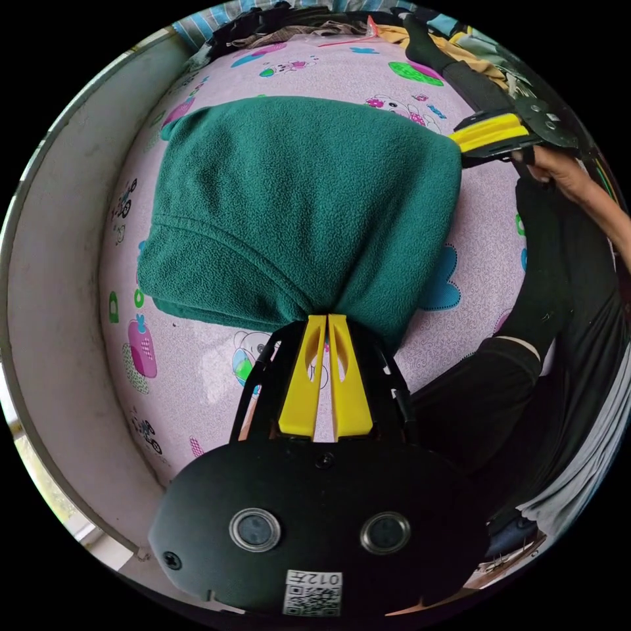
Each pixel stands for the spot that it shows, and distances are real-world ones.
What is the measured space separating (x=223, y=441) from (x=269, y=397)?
0.355m

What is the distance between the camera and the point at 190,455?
349 millimetres

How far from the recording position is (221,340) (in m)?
0.261

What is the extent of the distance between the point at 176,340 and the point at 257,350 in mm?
185

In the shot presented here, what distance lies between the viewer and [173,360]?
294 mm

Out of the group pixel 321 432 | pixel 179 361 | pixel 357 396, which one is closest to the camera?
pixel 357 396

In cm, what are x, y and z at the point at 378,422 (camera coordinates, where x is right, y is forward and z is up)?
(2.4, 6.4, -3.9)

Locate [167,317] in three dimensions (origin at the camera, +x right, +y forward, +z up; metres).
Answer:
(-0.288, 0.283, 0.010)

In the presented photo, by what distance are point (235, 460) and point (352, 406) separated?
1.91 inches

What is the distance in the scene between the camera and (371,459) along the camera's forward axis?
4.7 centimetres

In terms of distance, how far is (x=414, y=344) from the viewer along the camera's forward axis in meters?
0.201

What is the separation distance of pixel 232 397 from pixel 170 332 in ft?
0.567

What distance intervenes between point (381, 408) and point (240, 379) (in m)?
0.250

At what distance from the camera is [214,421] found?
0.972ft

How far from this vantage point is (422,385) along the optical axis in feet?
0.666

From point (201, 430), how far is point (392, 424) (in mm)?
423

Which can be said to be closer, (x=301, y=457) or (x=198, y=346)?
(x=301, y=457)

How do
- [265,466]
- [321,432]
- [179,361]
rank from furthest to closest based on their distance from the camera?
1. [179,361]
2. [321,432]
3. [265,466]

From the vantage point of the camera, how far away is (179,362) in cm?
29.1

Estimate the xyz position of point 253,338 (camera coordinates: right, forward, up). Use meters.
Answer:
(-0.091, 0.248, -0.023)

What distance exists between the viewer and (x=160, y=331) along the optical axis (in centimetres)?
29.2

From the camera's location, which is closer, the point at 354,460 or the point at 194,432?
the point at 354,460
